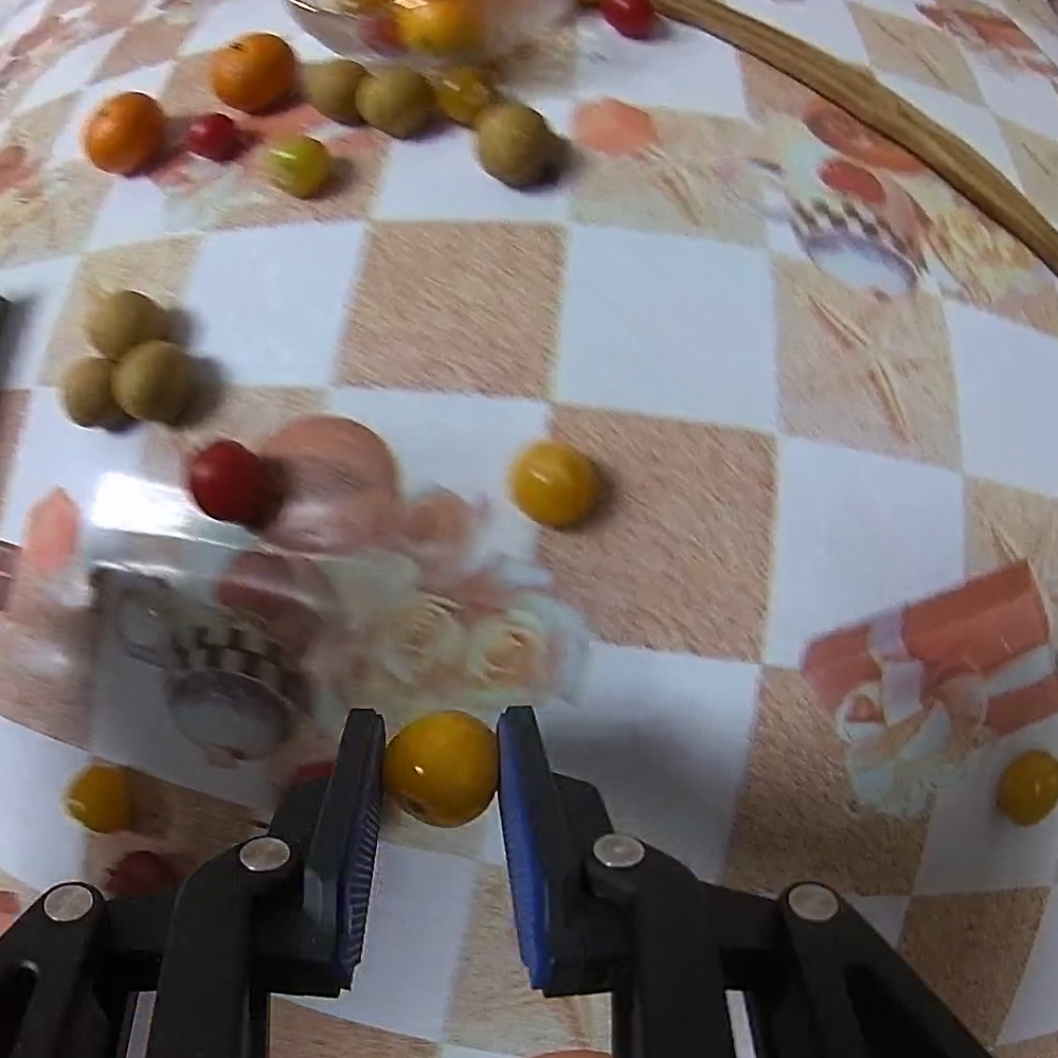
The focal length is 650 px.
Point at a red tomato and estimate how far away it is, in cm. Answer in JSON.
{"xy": [226, 477], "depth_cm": 17.7}
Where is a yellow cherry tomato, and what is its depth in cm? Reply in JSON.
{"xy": [443, 758], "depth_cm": 11.2}
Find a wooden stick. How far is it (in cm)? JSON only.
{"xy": [843, 84], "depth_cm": 16.4}
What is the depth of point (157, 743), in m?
0.188
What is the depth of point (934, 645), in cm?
14.7
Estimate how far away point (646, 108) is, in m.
0.187
